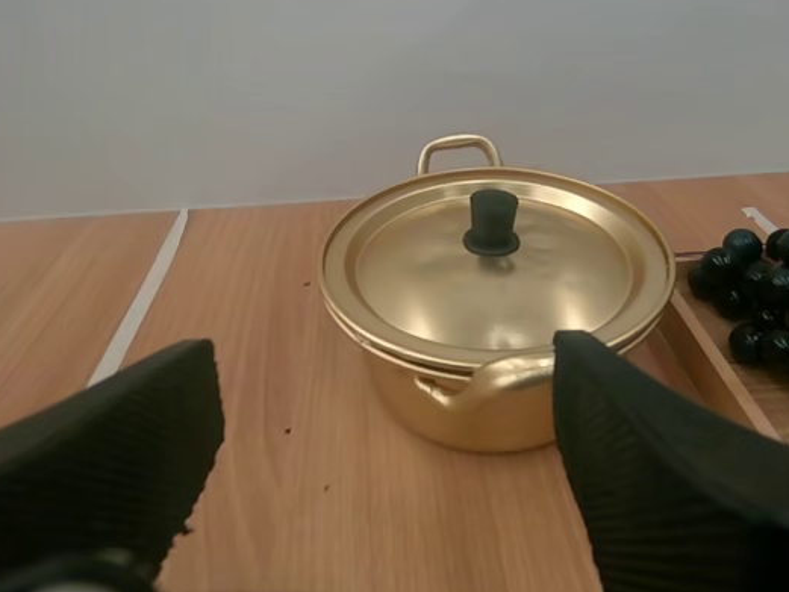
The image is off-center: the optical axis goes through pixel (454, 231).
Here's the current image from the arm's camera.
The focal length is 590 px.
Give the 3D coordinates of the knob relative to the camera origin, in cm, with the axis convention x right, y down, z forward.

(1.6, -0.4, 27.5)

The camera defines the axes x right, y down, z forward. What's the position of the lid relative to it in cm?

(1.6, 2.0, 26.8)

